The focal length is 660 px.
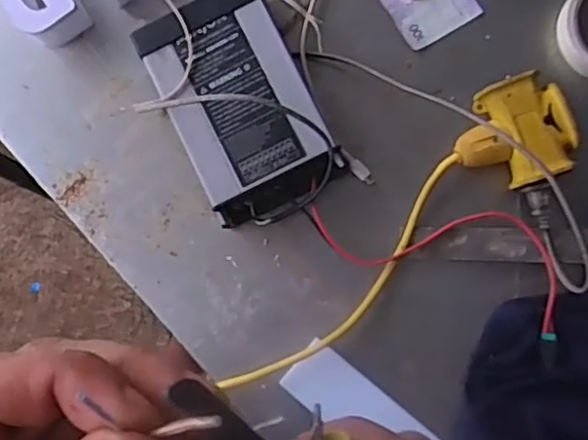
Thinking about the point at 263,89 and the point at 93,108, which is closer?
the point at 263,89

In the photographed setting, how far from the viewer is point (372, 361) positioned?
21.30 inches

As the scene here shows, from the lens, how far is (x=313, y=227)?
1.816 feet

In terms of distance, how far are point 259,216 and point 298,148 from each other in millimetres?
73

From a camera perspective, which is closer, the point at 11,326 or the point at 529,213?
the point at 529,213

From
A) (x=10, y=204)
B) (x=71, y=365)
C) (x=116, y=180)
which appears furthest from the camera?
(x=10, y=204)

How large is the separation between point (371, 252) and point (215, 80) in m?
0.190

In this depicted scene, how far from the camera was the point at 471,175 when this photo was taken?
21.81 inches

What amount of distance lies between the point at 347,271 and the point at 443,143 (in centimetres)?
12.9

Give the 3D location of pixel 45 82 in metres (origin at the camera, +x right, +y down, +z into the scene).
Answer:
(-0.229, -0.127, 0.582)

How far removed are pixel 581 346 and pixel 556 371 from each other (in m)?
0.027

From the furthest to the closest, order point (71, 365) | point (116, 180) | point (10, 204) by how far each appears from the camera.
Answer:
point (10, 204) > point (116, 180) > point (71, 365)

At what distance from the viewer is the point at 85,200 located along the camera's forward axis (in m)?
0.568

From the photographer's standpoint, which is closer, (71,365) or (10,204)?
(71,365)

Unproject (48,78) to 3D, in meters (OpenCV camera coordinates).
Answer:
(-0.226, -0.131, 0.582)

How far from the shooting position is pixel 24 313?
4.443 ft

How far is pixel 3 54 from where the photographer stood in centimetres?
58.5

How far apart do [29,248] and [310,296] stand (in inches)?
38.46

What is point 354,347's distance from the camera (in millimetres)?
541

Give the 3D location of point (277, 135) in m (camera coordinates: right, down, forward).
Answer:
(-0.014, -0.067, 0.519)

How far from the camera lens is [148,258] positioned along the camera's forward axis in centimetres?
56.4

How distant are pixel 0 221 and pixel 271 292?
100.1 centimetres

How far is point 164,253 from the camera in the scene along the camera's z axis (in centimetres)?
56.3
